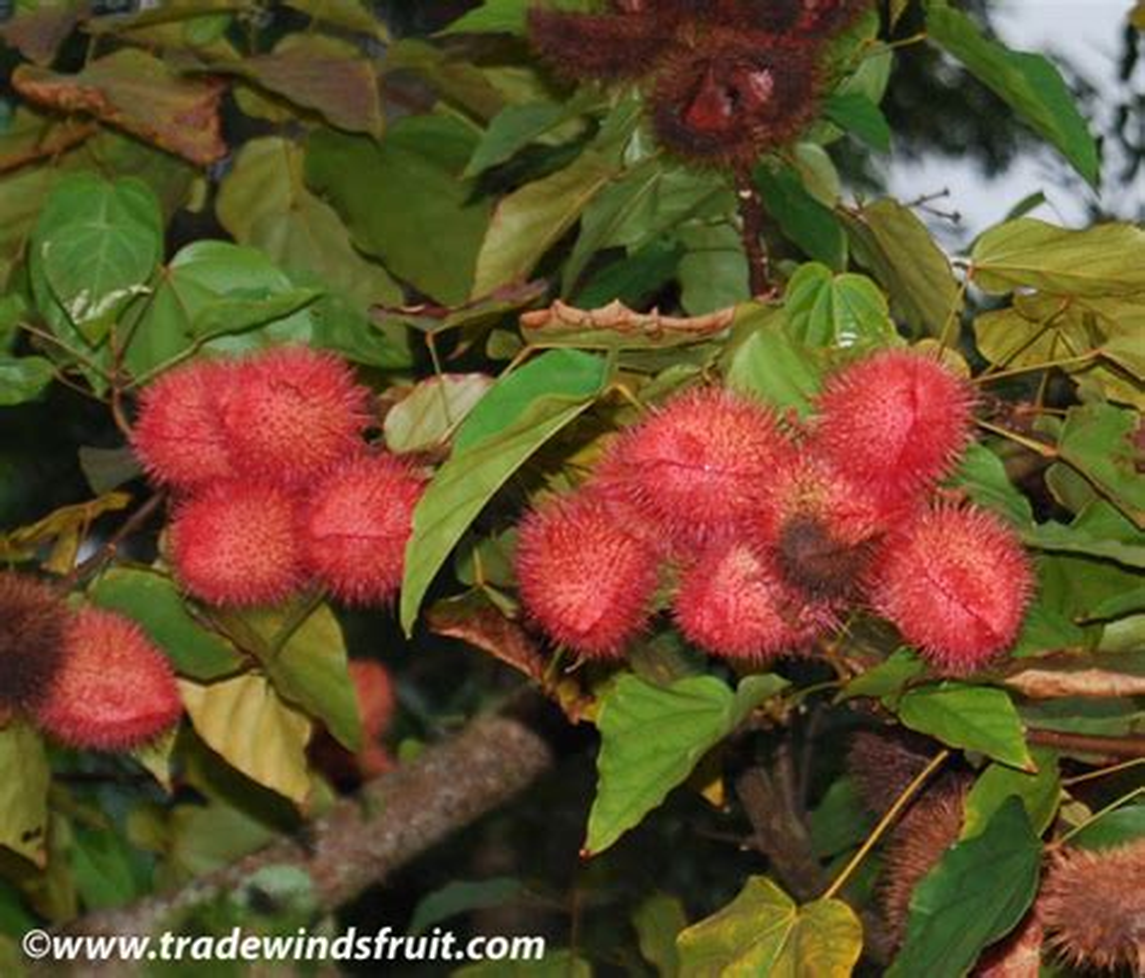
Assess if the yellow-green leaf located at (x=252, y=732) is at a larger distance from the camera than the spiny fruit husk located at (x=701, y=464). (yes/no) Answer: yes
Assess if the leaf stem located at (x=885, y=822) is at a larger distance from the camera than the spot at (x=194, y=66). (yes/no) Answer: no
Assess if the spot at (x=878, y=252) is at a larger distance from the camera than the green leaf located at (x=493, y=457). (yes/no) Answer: yes
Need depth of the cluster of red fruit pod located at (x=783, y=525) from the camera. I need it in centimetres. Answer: about 99.4 centimetres
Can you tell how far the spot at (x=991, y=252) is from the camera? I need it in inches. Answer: about 43.7 inches
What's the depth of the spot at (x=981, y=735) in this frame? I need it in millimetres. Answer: about 1021 millimetres
